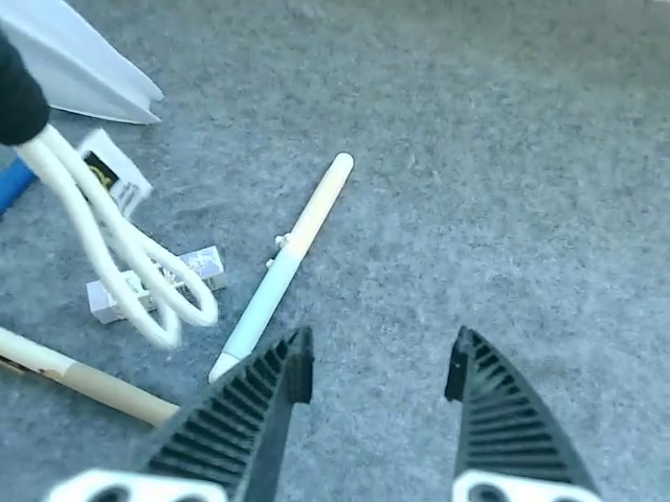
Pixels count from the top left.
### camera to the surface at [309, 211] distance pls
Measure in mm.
247 millimeters

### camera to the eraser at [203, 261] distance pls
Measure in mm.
224 millimeters

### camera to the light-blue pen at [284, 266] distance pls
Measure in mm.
232 millimeters

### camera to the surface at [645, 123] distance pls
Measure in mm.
313 millimeters

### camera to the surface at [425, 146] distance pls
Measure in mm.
287 millimeters

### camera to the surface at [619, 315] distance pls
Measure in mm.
242 millimeters

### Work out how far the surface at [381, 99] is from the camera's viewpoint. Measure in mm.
304 millimeters

